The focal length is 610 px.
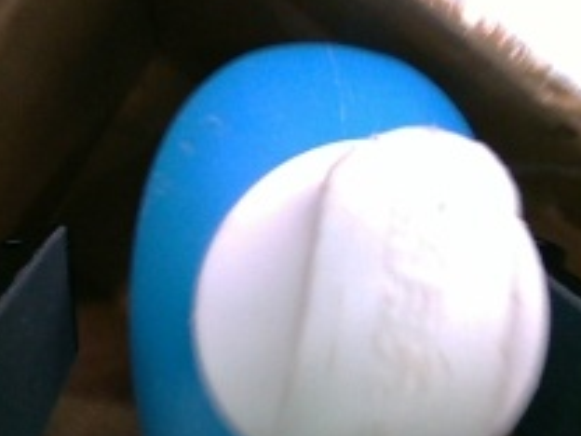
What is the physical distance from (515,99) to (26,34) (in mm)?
87

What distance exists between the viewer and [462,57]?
9.3cm

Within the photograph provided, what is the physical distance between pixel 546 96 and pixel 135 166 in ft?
0.570

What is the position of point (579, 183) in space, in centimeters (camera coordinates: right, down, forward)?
(4.4, -0.5, 10.1)

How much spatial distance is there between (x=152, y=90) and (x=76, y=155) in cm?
4.1

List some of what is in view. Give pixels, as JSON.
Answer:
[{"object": "bottle", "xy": [238, 197]}]

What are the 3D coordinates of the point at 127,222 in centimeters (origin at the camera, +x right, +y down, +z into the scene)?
(-6.5, 0.2, 23.3)

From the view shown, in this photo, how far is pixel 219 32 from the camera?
15.8cm

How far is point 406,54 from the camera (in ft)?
0.274

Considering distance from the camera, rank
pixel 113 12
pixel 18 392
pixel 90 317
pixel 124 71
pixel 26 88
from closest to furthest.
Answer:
pixel 18 392, pixel 26 88, pixel 113 12, pixel 124 71, pixel 90 317

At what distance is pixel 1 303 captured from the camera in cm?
7.4

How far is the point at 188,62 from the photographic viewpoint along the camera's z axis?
8.22 inches

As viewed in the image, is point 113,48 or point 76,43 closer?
point 76,43

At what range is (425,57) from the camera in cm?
8.2

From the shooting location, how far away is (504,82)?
0.299ft

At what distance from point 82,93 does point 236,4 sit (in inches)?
2.51

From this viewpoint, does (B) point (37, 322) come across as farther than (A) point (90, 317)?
No

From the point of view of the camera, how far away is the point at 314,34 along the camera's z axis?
0.120 metres
